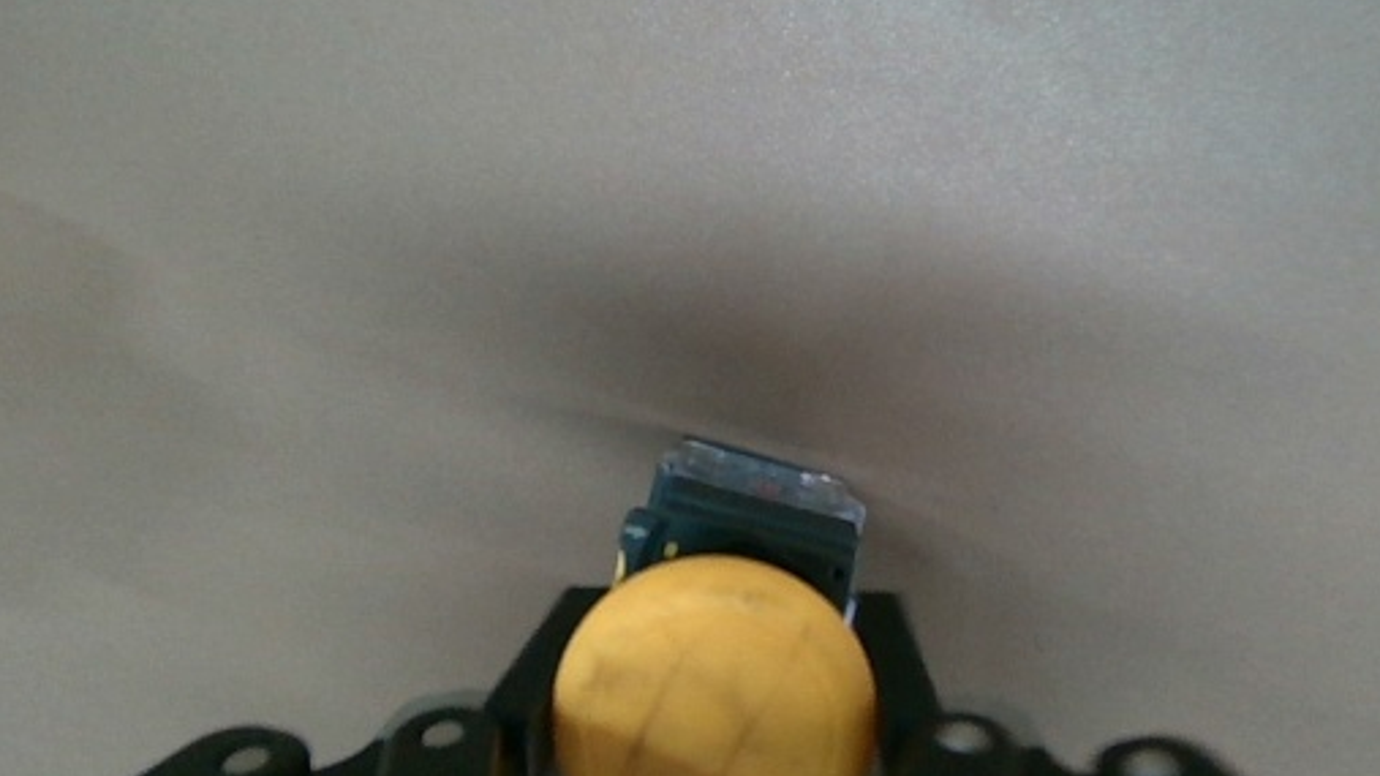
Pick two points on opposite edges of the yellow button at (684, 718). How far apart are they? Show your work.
Actual size ≈ 3.9 cm
Endpoints: (553, 718), (875, 718)
Apparent size = 875 - 553 = 322 px
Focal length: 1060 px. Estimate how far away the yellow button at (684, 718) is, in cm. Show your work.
Distance = focal length × actual size / apparent size = 1060 × 3.9 / 322 = 12.8 cm
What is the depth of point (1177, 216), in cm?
19.3
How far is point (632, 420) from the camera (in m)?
0.202
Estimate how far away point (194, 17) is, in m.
0.199
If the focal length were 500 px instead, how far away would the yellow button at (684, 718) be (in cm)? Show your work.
Distance = focal length × actual size / apparent size = 500 × 3.9 / 322 = 6.1 cm
